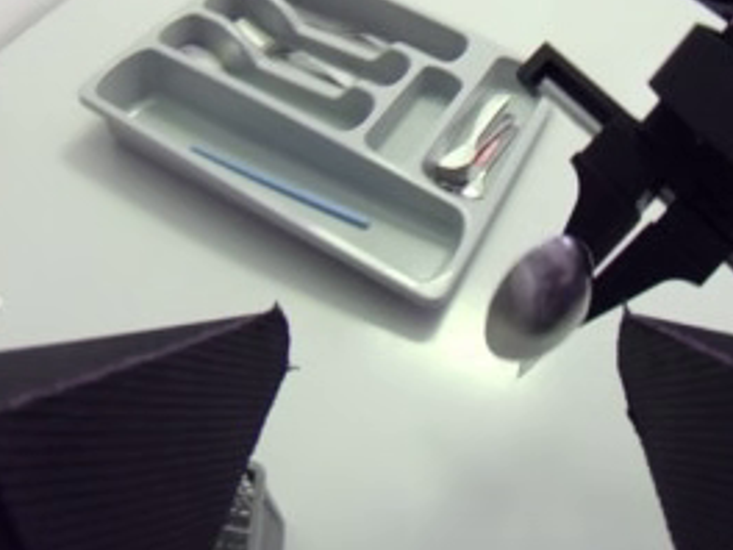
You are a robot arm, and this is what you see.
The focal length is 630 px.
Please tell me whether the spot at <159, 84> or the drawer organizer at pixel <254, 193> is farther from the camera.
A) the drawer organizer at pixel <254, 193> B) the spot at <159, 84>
B

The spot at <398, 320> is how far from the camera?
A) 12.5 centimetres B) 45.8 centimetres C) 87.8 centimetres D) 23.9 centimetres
B

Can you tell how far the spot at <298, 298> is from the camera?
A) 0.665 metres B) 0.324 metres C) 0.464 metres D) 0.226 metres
C

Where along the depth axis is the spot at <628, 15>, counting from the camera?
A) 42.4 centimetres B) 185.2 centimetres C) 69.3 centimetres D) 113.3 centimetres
C

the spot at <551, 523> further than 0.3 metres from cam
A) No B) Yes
B

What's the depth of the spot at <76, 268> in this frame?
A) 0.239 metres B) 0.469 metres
B

